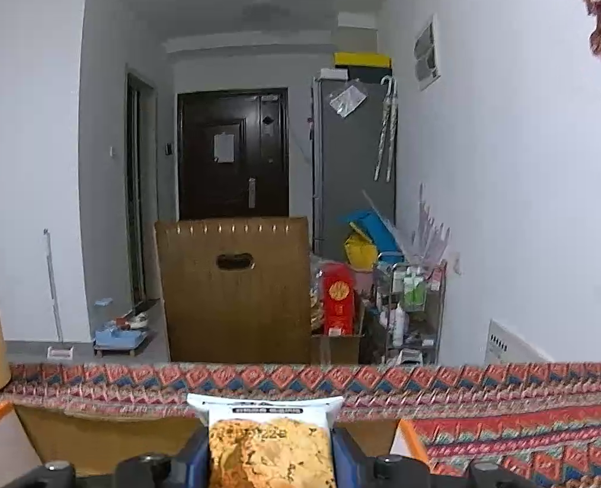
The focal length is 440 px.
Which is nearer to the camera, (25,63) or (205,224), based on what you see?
(205,224)

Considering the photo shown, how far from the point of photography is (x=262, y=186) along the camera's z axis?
4.751 meters

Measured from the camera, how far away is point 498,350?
130.9cm

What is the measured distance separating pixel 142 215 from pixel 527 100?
10.936ft

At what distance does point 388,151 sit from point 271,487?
2989 mm

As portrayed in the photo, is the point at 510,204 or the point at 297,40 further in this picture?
the point at 297,40

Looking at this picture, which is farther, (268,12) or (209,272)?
(268,12)

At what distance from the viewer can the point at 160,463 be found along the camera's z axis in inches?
3.48

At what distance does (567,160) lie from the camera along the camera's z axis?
3.213 feet

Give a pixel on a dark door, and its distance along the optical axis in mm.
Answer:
[233,153], 4693 mm

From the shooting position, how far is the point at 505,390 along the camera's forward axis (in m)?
0.488

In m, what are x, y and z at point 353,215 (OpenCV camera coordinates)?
(0.352, -0.192, 2.935)

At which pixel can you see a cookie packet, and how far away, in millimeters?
(274, 458), 116 millimeters

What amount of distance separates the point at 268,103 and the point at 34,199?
2819 mm

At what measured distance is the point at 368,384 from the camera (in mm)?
509

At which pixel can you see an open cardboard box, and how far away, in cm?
(76, 434), 30.0 cm

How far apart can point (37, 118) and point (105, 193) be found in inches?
30.04

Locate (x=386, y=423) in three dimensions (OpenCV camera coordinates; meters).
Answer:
(0.064, 0.128, 0.297)

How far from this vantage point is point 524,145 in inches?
47.38

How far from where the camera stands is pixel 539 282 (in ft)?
3.672
